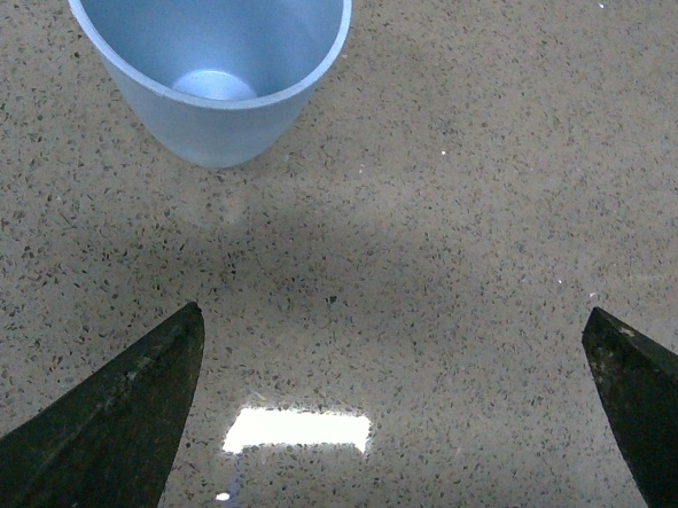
[request] How far forward along the gripper's pointing direction does the pale blue plastic cup at (212, 56) sit relative to the gripper's fingertips?
(A) 0.156 m
(B) 0.621 m
(C) 0.311 m
(D) 1.238 m
[reply] A
[request] In end-effector terms, how much left/right and up/down until the tool tip points at the pale blue plastic cup at (212, 56)?
(A) 0.074 m right / 0.036 m up
(B) 0.074 m left / 0.036 m down
(C) 0.074 m right / 0.036 m down
(D) 0.074 m left / 0.036 m up
[reply] D
